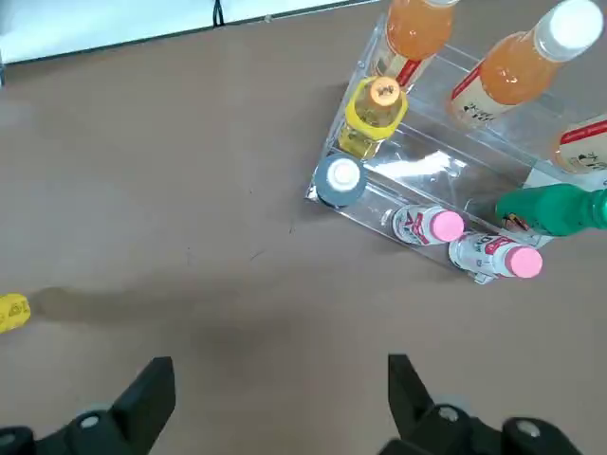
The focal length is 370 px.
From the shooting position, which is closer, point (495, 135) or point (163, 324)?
point (495, 135)

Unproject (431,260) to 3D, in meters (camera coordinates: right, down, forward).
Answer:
(0.228, 0.056, 0.661)

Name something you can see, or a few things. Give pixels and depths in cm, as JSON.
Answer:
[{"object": "tray", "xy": [429, 168], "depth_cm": 59.8}]

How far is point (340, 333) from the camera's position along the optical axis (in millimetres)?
671

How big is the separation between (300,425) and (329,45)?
0.694m

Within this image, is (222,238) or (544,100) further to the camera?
(222,238)

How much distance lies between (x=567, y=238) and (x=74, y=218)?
899 mm

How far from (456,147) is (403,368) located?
0.462 meters

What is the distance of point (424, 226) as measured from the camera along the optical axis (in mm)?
489

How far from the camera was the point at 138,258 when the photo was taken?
2.227 ft

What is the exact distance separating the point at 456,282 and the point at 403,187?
0.214m

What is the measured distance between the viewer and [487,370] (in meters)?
0.662

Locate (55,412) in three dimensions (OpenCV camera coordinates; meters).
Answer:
(-0.476, 0.351, 0.696)

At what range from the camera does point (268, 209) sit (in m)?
0.667

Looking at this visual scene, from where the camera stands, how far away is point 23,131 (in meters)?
0.679

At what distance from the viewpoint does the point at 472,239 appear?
1.886 feet

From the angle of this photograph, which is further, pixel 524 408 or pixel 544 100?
pixel 524 408

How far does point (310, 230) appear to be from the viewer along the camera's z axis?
0.666 metres
